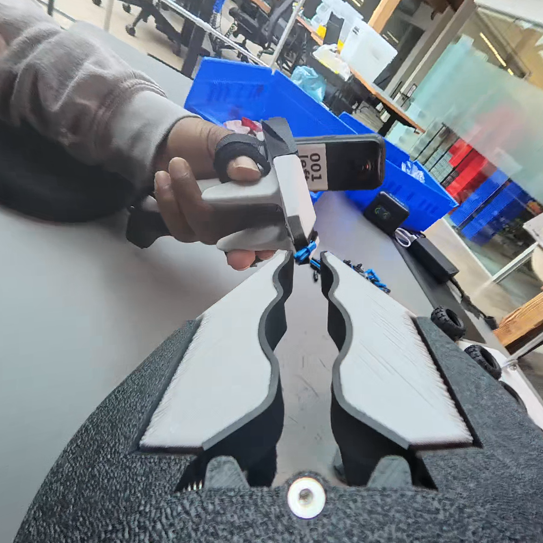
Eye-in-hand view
| camera-to-surface at x=37, y=300 distance | 9 inches |
| camera range gap the surface at x=497, y=218 over the surface at x=21, y=284 | 161 inches |
| estimated depth of the surface at x=421, y=277 | 23 inches |
| farther item, the surface at x=195, y=108 vs the surface at x=161, y=452 | the surface at x=195, y=108 |
| viewer distance to the surface at x=479, y=477 | 2 inches |
| distance from the surface at x=21, y=284 to the surface at x=497, y=218 | 211 inches |
| real distance the surface at x=161, y=452 to the surface at x=37, y=300 | 8 inches |
| est. distance the surface at x=195, y=108 to the surface at x=479, y=477 | 20 inches |
